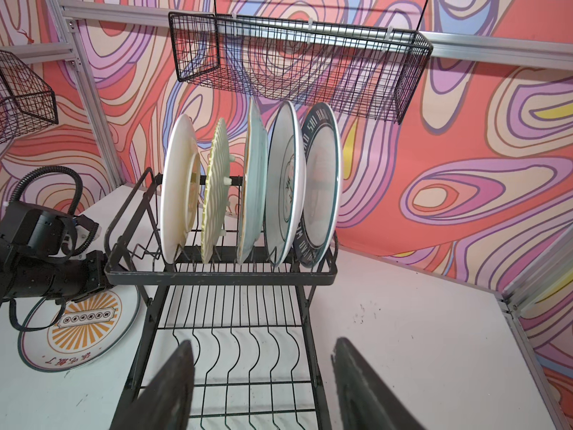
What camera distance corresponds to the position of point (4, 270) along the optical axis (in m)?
0.270

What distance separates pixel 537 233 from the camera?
0.572 meters

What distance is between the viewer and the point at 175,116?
0.640 m

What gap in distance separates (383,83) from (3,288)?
2.232 feet

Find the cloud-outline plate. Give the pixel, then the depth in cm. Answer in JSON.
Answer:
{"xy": [284, 187], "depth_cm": 34.7}

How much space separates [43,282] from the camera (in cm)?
32.1

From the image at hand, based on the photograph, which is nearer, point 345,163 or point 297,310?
point 297,310

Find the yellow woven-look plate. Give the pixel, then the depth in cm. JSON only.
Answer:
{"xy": [216, 187], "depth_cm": 24.2}

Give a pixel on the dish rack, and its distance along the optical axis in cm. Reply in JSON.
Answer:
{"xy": [221, 276], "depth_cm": 26.3}

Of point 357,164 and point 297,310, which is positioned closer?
point 297,310

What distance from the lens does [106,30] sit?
1.820 ft

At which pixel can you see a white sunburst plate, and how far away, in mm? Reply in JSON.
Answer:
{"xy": [90, 327], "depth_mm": 425}

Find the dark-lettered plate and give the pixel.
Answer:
(321, 178)

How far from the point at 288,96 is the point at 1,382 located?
72.1 cm

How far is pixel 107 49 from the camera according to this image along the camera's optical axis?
58.1 cm

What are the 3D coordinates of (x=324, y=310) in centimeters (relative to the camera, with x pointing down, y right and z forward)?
(19.2, 7.7, 53.0)

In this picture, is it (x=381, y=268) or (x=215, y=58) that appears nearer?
(x=215, y=58)

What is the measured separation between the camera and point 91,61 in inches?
23.82

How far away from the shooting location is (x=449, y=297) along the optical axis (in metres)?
0.608

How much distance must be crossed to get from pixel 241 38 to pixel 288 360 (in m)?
0.604

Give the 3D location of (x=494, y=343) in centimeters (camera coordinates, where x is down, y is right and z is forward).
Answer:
(24.1, 41.2, 53.5)

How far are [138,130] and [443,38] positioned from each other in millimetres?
757

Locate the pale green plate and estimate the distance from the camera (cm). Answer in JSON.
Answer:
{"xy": [251, 194], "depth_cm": 23.0}
